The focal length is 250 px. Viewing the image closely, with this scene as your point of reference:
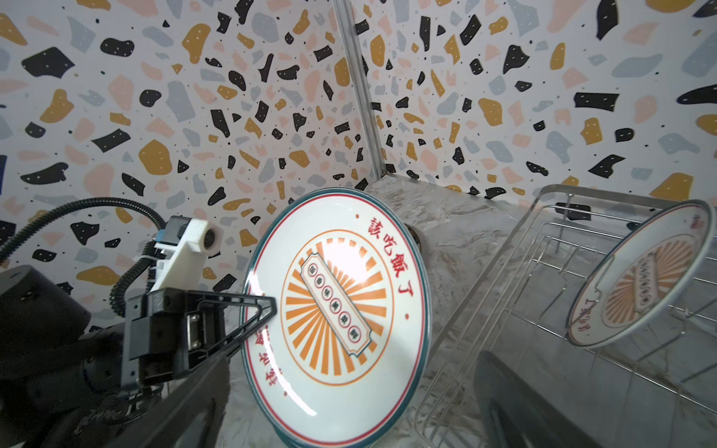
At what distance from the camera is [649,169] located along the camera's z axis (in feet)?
1.260

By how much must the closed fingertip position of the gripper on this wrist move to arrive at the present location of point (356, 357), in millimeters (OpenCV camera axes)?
(2, 42, 89)

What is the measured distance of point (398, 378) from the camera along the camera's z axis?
0.160 m

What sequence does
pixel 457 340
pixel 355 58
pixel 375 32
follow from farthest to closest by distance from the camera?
pixel 355 58
pixel 375 32
pixel 457 340

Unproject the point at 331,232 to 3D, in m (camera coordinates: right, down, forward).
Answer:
(-0.019, 0.008, 0.222)

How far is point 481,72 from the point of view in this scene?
493 mm

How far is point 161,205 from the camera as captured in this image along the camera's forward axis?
55.2 centimetres

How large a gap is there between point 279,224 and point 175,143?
0.458 meters

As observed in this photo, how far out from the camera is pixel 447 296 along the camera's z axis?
43.1 centimetres

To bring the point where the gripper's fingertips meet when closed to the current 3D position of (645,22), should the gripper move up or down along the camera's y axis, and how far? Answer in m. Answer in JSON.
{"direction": "up", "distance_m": 0.289}

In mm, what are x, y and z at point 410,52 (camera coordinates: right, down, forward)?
(134, -370, 583)

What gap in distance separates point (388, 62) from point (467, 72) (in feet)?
0.713

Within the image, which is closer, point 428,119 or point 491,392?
point 491,392

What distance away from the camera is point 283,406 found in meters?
0.203

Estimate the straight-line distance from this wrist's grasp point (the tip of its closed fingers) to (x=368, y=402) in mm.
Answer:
98

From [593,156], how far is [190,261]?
24.32 inches

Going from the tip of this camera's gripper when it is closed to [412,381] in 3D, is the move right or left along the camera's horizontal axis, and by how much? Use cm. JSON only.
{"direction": "right", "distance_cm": 3.6}

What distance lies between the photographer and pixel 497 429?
0.082 meters

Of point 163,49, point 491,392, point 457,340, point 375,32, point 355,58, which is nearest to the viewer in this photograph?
point 491,392

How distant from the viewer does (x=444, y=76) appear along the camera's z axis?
21.72 inches

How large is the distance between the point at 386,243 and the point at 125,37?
1.991ft

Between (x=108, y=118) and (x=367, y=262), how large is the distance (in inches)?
22.92

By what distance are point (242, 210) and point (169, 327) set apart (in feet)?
1.602

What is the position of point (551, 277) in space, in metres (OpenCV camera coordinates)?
(0.321, 0.083, 0.405)

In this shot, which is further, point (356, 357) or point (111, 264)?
point (111, 264)

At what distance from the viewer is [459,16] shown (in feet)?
1.551

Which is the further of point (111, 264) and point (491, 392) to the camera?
point (111, 264)
